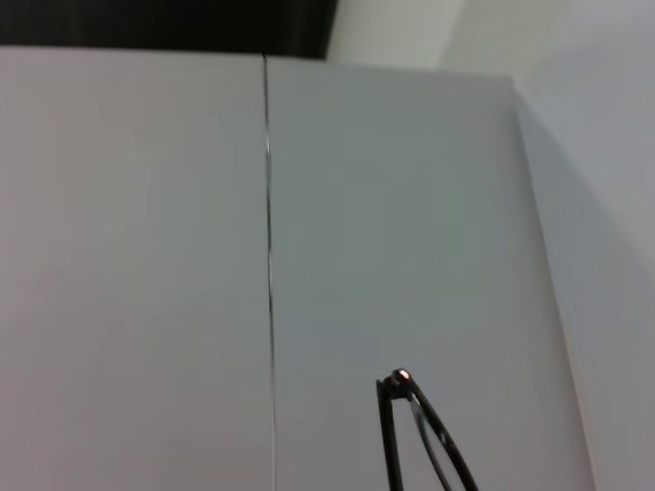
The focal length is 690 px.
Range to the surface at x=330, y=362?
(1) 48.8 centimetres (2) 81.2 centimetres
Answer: (2) 81.2 centimetres
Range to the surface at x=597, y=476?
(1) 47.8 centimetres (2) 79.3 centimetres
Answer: (2) 79.3 centimetres
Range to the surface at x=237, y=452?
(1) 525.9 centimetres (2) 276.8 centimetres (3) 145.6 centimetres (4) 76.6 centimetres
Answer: (4) 76.6 centimetres
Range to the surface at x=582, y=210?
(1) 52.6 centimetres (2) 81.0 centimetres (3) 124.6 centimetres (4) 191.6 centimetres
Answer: (2) 81.0 centimetres
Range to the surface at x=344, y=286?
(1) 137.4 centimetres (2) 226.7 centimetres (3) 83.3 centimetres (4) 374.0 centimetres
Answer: (3) 83.3 centimetres
